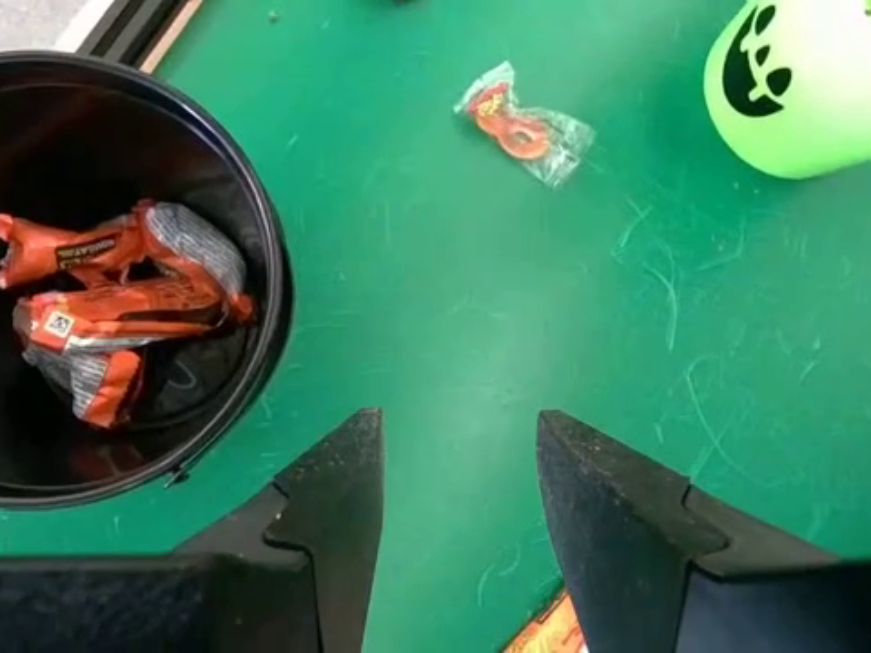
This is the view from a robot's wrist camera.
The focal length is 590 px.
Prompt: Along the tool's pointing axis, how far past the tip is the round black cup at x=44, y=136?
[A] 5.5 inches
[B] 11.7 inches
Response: A

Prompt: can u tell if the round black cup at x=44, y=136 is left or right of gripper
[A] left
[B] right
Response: A

